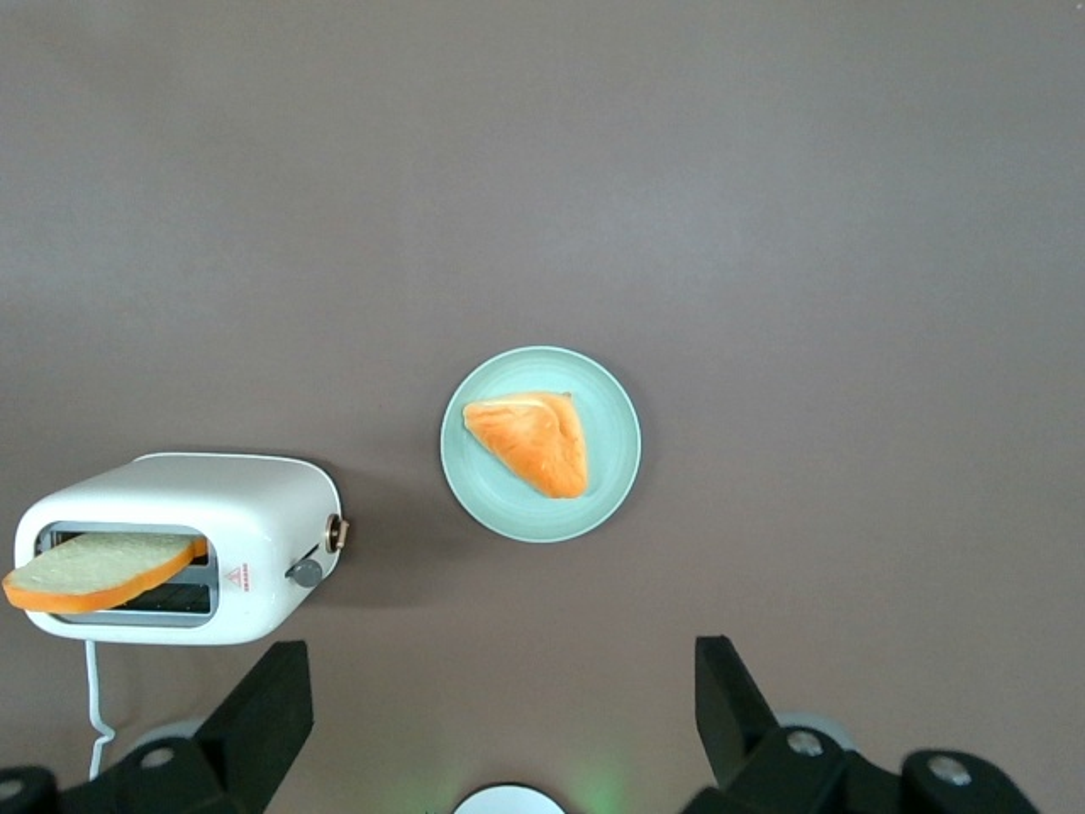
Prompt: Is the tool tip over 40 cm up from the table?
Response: Yes

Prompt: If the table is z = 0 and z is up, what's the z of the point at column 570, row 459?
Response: 3.3 cm

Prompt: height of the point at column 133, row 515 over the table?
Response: 16.4 cm

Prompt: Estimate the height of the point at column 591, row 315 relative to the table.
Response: 0.0 cm

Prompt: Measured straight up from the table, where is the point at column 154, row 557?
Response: 17.3 cm

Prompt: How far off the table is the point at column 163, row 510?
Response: 16.1 cm

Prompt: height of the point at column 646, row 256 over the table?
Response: 0.0 cm

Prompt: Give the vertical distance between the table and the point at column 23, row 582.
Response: 21.7 cm

